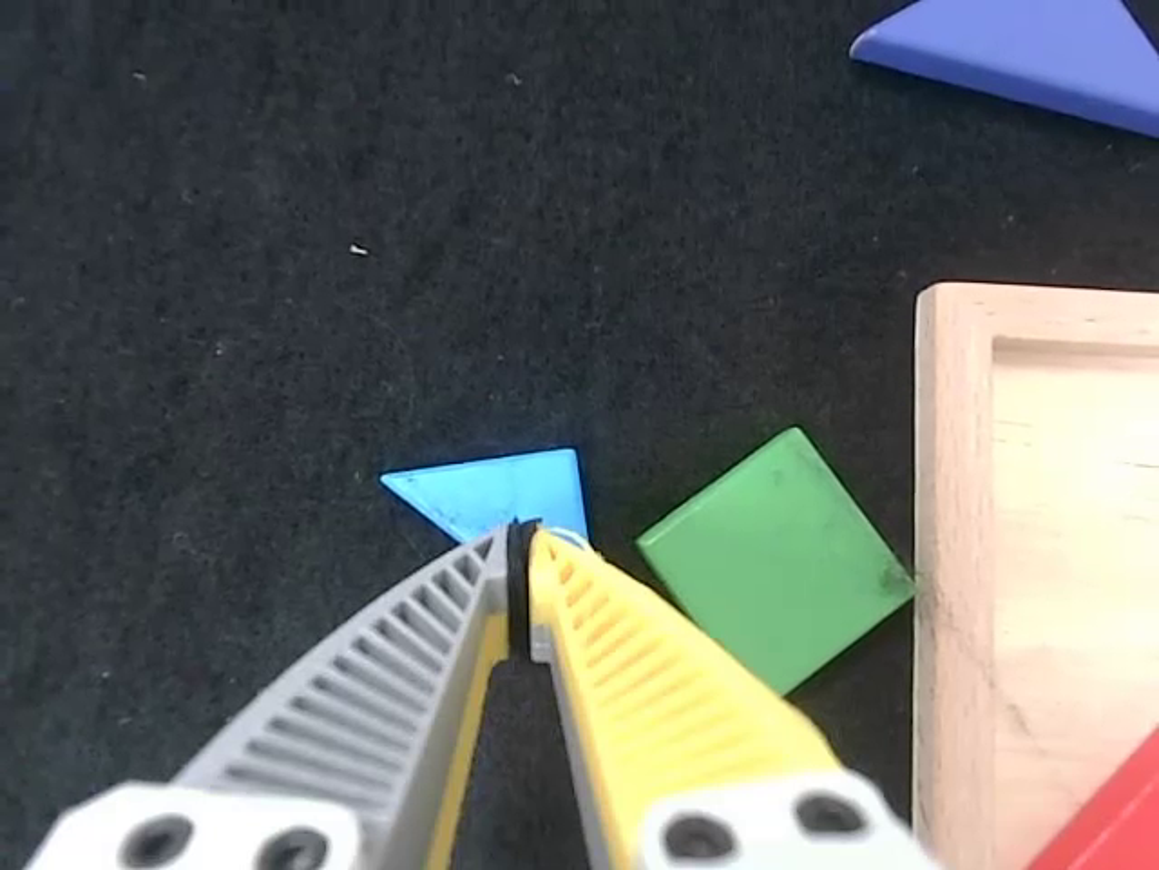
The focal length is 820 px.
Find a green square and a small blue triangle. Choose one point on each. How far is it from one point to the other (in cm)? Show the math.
Green square: pixel (774, 559), depth ≈ 14.0 cm
Small blue triangle: pixel (498, 493), depth ≈ 14.1 cm
Difference in the image plane ≈ 4.8 cm
Depth difference = 14.1 - 14.0 = 0.1 cm
Total distance = √(difference in the image plane² + depth difference²) = √(4.8² + 0.1²) = 4.8 cm
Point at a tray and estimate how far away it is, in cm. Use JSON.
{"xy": [953, 544], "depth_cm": 14.5}
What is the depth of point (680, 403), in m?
0.151
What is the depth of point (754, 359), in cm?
15.3
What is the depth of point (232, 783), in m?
0.078
